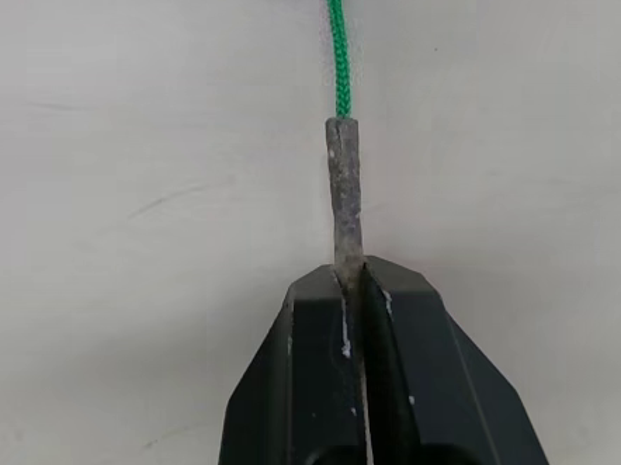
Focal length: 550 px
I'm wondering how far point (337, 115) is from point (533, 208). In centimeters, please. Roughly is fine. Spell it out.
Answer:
Four centimetres
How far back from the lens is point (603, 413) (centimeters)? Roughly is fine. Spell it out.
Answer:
Ten centimetres
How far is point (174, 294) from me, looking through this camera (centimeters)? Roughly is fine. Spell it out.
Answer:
Ten centimetres
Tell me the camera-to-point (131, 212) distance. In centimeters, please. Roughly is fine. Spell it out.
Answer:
Ten centimetres
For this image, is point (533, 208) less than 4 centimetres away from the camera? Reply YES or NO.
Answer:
NO
